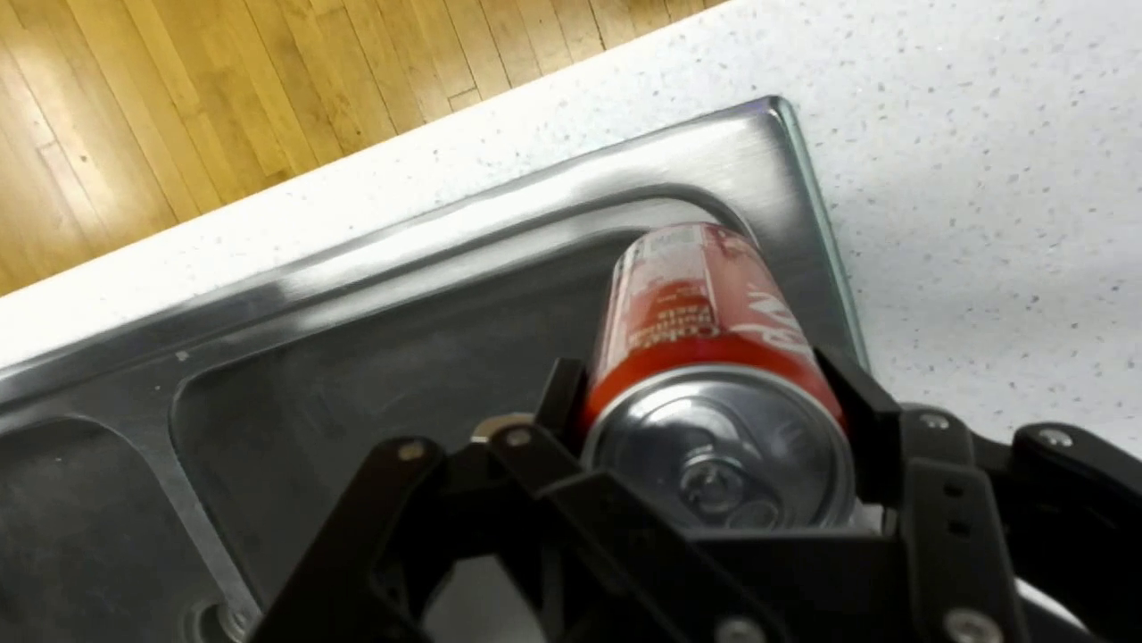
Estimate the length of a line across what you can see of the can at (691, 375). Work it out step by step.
Physical span ≈ 4.9 cm
Edge pixels: (591, 375), (823, 375)
Apparent span = 823 - 591 = 232 px
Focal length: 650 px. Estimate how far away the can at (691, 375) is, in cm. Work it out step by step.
Distance from the camera = focal length × physical span / apparent span = 650 × 4.9 / 232 = 13.7 cm
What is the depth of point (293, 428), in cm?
50.7
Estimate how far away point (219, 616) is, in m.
0.653
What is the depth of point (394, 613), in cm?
8.1
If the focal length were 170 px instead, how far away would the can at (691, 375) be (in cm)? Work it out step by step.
Distance from the camera = focal length × physical span / apparent span = 170 × 4.9 / 232 = 3.6 cm
